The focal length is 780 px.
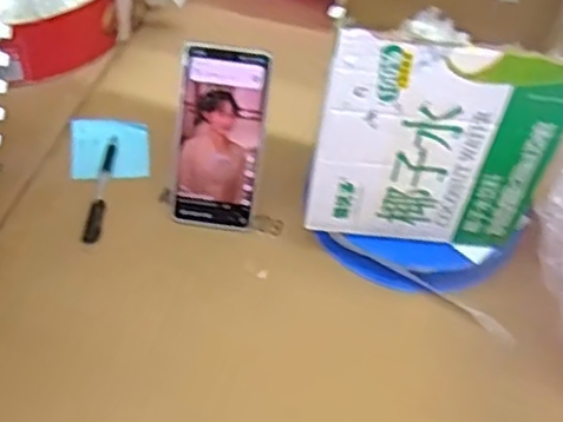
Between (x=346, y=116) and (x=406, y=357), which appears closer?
(x=346, y=116)

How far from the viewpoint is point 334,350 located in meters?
0.675

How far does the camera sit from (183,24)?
36.90 inches

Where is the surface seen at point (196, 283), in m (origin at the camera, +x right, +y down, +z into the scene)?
(-0.076, 0.065, 0.696)

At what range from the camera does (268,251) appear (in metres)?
0.721

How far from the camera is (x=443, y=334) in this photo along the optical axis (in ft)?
2.243

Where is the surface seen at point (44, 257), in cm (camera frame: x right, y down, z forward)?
(-20.7, 4.1, 67.3)

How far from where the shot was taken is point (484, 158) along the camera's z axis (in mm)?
621

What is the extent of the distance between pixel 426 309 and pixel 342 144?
0.598 ft

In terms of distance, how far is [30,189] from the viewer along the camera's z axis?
2.408 ft

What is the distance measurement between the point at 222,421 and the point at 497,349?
9.50 inches

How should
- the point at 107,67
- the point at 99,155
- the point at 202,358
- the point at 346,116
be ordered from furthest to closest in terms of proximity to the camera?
the point at 107,67
the point at 99,155
the point at 202,358
the point at 346,116

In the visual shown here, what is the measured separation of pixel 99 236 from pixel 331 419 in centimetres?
26.4

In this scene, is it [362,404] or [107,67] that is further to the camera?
[107,67]

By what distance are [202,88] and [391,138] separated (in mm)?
177

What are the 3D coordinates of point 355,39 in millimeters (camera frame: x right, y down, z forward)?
(51, -117, 548)

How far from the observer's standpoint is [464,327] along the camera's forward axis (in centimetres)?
68.7

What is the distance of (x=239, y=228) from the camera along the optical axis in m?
0.729

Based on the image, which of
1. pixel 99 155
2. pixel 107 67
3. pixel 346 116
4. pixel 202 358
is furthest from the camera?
pixel 107 67

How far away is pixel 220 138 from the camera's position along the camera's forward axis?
69.7 centimetres

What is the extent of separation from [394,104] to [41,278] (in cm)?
32.6

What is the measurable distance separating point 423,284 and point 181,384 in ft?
0.765

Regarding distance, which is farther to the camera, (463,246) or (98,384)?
(463,246)
